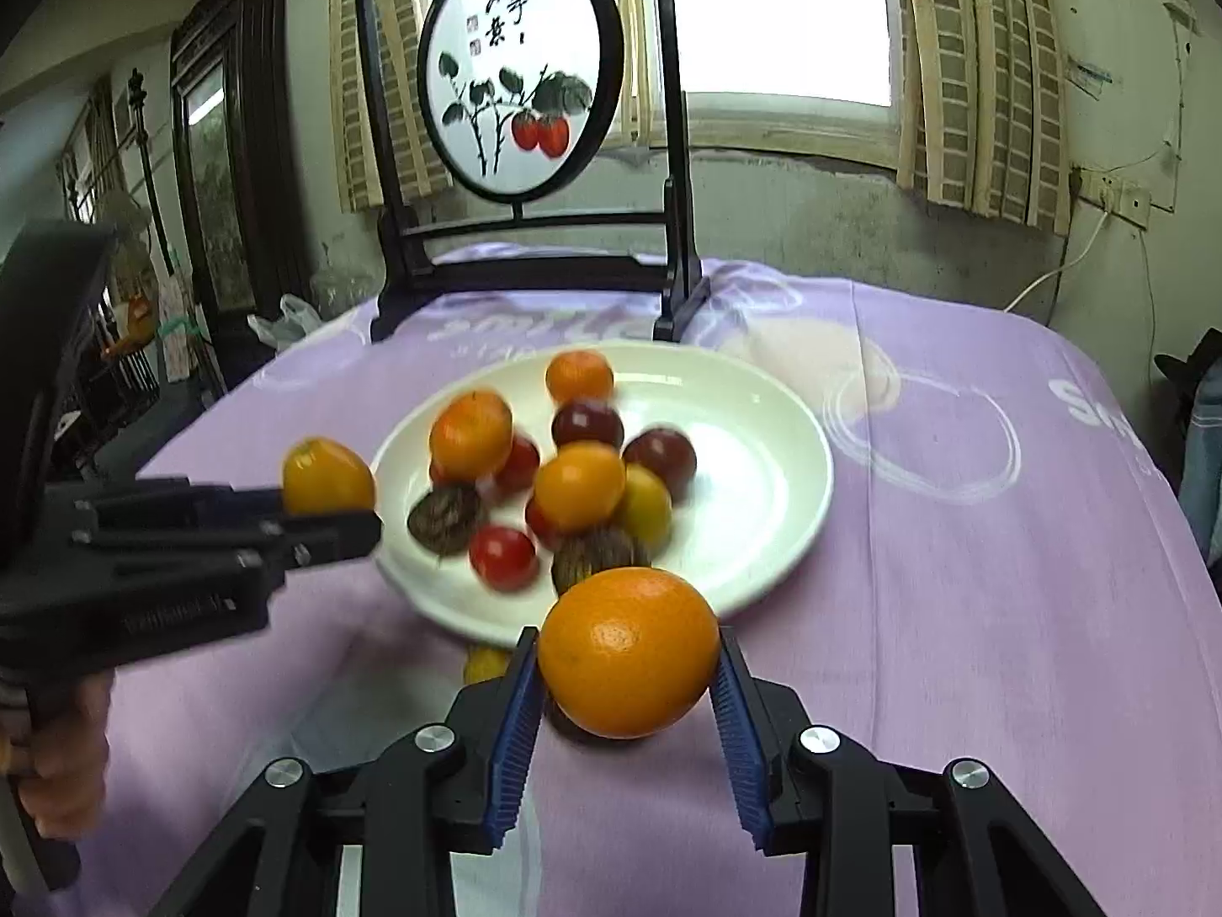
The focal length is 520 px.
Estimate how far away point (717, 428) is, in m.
0.32
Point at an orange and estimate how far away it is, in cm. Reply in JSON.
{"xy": [628, 645], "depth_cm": 9.6}
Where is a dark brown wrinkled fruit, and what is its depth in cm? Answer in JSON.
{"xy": [450, 512], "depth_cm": 25.1}
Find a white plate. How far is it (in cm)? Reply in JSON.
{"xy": [754, 509], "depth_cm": 26.7}
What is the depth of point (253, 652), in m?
0.22
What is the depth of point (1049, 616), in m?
0.19
